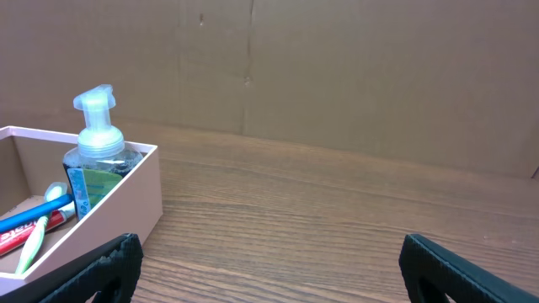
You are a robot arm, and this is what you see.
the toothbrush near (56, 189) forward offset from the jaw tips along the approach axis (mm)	211
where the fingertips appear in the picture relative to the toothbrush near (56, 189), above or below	below
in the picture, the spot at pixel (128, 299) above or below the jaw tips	below
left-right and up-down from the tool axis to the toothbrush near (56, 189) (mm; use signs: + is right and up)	[-262, -112]
